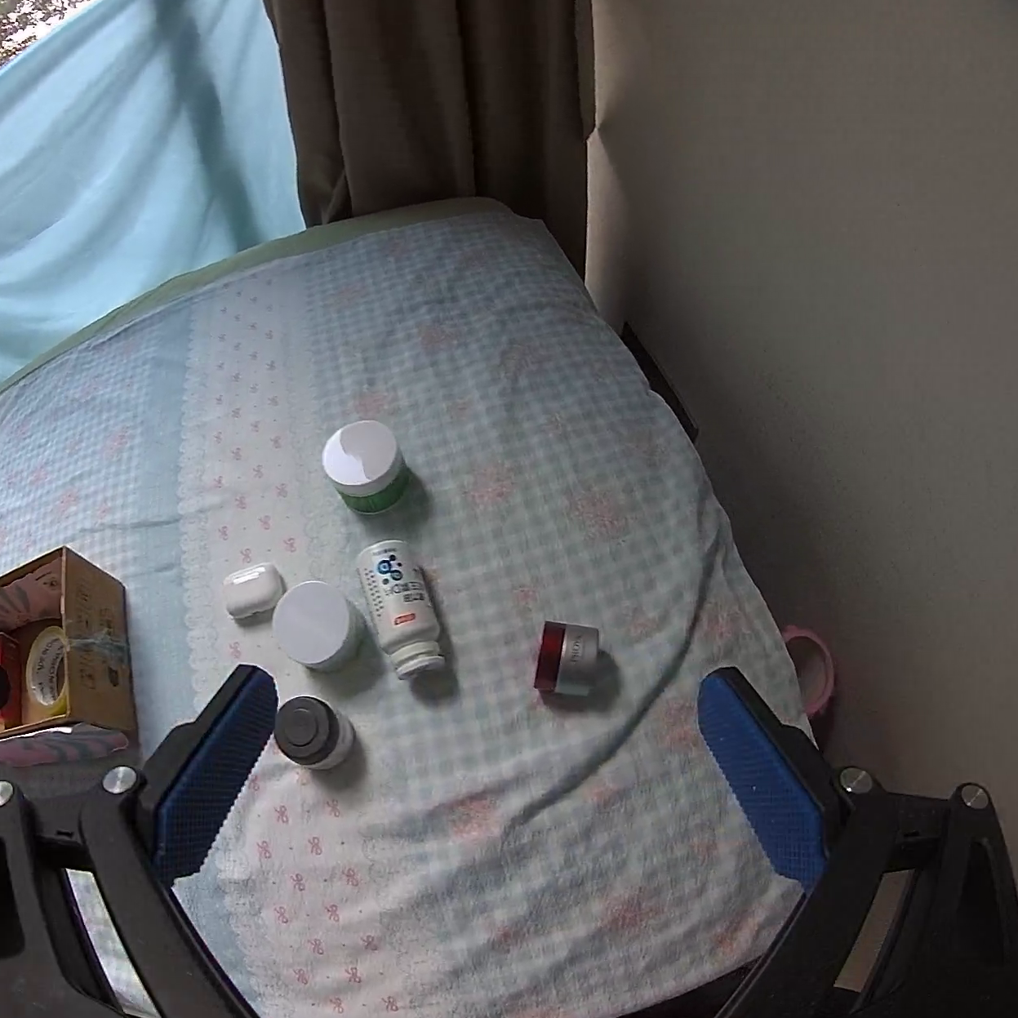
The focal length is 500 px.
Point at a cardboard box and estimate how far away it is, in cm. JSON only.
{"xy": [63, 592], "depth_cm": 33.2}
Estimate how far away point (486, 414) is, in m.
0.491
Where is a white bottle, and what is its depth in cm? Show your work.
Location: (407, 629)
Endpoints: (380, 542), (420, 671)
Size in pixels = √((420 − 380)² + (671 − 542)²) = 135 px
True size ≈ 10.7 cm
Distance from the camera = focal length × true size / size in pixels = 500 × 10.7 / 135 = 39.6 cm
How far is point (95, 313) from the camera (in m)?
0.813
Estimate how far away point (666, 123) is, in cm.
45.5
